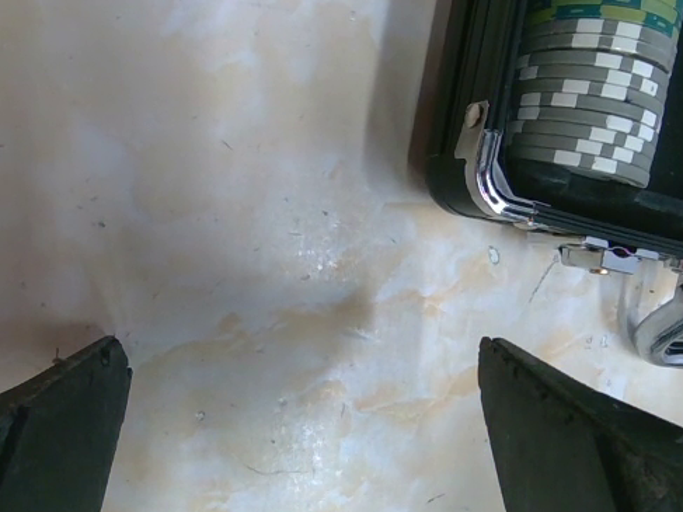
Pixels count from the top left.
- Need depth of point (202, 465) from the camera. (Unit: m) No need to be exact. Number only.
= 0.16
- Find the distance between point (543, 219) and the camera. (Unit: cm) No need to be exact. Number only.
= 16
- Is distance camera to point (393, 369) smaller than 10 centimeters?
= No
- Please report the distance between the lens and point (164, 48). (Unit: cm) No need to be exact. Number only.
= 15
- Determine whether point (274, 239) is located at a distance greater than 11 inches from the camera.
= No
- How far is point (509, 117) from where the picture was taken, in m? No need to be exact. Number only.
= 0.16
